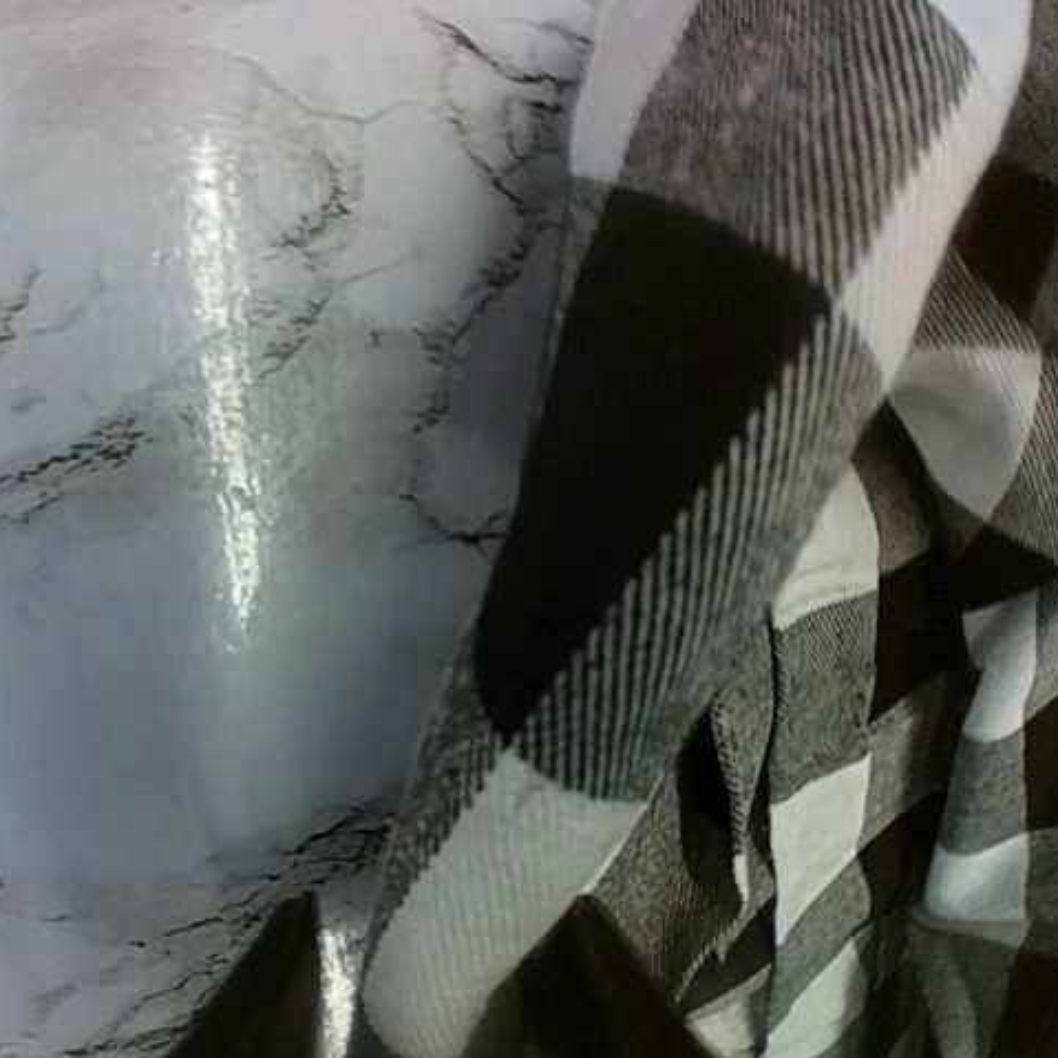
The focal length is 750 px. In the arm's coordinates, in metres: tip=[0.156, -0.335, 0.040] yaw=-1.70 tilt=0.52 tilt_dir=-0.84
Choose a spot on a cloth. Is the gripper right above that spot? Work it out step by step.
Cloth: pixel (705, 442)
Where the gripper would land: (438, 932)
Offset right in the image ≈ 0.008 m
Offset up in the image ≈ 0.063 m
Image right, in the arm's axes = (cos(yaw), sin(yaw)) = (cos(-1.70), sin(-1.70)) = (-0.129, -0.992)
Image up, in the arm's axes = (-sin(yaw), cos(yaw)) = (0.992, -0.129)
Move = offset right · image right + offset up · image up = 0.008 · (-0.129, -0.992) + 0.063 · (0.992, -0.129) = (0.061, -0.016) m
Goal = tip + move = (0.156, -0.335) + (0.061, -0.016) = (0.217, -0.351) m
Distance to move = √(0.061² + (-0.016)²) = 0.063 m
Lined up (within 0.02 m)? 0.063 ≥ 0.02, so no
